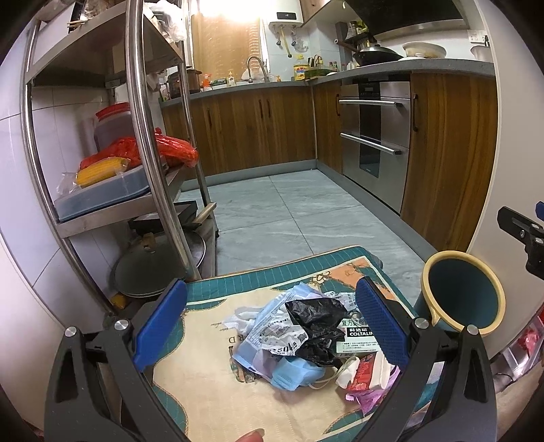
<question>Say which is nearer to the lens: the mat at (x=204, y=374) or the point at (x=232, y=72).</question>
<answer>The mat at (x=204, y=374), by the look of it.</answer>
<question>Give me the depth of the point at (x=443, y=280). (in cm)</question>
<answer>It's roughly 41 cm from the lens.</answer>
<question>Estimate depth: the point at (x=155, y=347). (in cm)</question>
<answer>The depth is 7 cm.</answer>
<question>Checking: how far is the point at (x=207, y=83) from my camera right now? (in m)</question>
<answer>Its depth is about 1.69 m.</answer>
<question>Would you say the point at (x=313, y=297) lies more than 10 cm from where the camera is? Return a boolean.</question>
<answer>True</answer>
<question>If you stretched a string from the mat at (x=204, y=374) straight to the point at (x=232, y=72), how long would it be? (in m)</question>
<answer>My estimate is 2.32 m.</answer>
